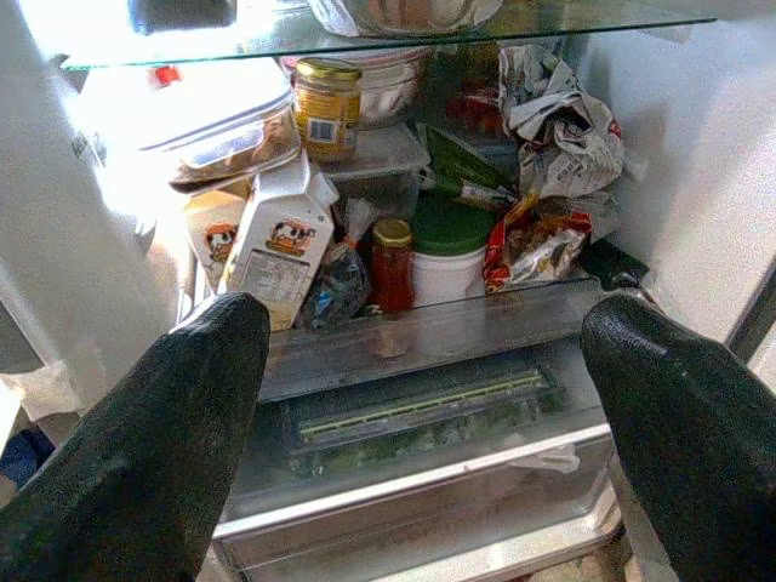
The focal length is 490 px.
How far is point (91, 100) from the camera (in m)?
0.34
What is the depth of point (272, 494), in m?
0.48
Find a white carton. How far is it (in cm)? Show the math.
Position in the image: (286, 227)
Edge pixels: (241, 222), (323, 255)
Size in the image = sqrt((323 - 241)^2 + (255 - 222)^2) = 88 px
Physical size: about 7.5 cm
Depth = focal length * physical size / size in the image = 490 * 7.5 / 88 = 41.8 cm
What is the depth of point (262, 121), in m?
0.39
